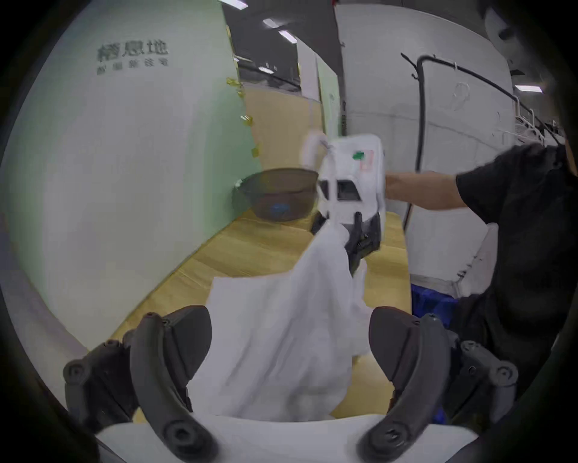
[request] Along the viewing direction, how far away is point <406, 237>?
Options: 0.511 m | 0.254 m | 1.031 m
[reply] 1.031 m
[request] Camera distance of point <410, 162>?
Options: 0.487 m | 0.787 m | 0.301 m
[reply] 0.787 m
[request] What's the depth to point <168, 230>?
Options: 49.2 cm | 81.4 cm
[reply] 49.2 cm
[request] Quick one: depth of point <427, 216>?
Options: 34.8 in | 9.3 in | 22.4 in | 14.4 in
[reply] 34.8 in
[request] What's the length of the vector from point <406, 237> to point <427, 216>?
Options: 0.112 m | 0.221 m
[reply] 0.221 m
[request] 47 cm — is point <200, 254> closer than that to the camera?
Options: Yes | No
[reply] No
